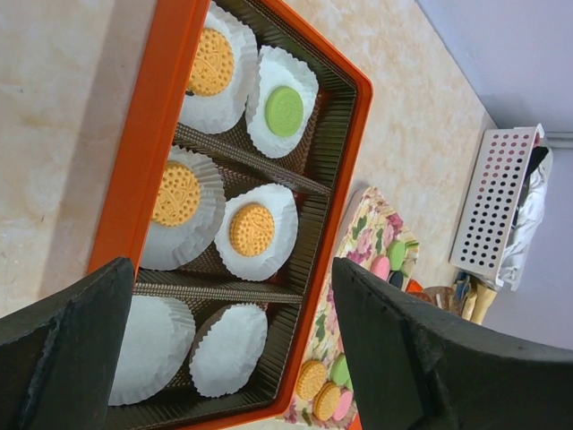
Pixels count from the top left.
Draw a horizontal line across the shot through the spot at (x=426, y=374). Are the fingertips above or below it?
Above.
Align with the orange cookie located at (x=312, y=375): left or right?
Right.
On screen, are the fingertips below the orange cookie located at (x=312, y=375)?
Nope.
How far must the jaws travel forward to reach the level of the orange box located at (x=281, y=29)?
21.6 centimeters.
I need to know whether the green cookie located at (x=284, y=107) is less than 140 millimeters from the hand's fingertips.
Nope.
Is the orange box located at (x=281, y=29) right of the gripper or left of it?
Right.
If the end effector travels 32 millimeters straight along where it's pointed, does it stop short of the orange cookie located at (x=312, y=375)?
Yep.
